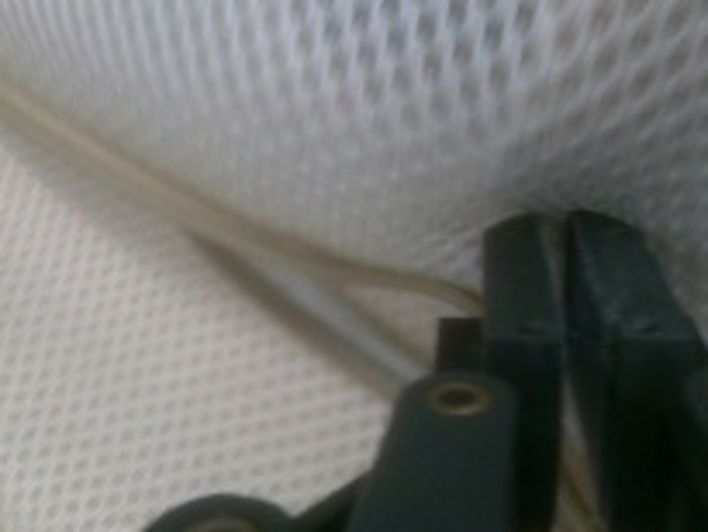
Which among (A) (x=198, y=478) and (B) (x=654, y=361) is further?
(A) (x=198, y=478)

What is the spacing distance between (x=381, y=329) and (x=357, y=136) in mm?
38

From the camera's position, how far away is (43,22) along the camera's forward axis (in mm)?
140

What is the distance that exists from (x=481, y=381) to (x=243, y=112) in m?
0.066

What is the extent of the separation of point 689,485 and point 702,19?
49mm

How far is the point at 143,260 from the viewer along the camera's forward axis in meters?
0.161

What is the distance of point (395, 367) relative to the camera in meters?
0.129

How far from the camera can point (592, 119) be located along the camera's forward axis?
8.8cm

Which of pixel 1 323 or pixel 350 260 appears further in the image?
pixel 1 323

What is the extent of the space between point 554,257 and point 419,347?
35 mm

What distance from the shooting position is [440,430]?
0.064 m

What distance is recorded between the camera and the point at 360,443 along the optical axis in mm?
131

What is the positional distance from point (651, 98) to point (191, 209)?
9.1 cm

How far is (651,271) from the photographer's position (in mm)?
81

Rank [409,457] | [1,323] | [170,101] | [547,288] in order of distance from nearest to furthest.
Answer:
[409,457], [547,288], [170,101], [1,323]

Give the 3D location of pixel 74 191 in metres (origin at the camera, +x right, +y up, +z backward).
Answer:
(-0.058, 0.016, -0.171)

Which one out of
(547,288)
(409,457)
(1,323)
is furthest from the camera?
(1,323)

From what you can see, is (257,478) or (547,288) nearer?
(547,288)

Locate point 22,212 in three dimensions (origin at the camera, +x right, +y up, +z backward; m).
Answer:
(-0.071, 0.012, -0.178)

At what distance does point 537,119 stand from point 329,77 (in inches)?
1.18

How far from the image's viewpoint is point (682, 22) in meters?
0.078

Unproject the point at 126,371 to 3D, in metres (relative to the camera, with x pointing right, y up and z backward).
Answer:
(-0.043, -0.020, -0.157)

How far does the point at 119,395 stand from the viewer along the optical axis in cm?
15.6
